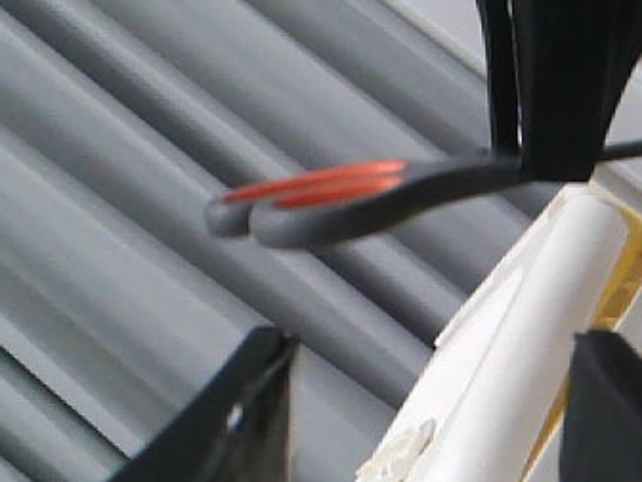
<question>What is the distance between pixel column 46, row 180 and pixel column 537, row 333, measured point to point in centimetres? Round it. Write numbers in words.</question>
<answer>sixty-five centimetres</answer>
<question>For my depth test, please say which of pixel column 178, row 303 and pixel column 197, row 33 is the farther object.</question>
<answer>pixel column 197, row 33</answer>
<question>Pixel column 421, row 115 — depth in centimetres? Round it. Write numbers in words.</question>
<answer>one hundred three centimetres</answer>
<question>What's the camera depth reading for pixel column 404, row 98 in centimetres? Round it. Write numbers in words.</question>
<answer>one hundred four centimetres</answer>
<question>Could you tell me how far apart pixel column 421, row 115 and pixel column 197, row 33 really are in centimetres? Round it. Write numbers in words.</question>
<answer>twenty-six centimetres</answer>
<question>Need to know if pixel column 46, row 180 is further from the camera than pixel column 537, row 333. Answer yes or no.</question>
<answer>yes</answer>
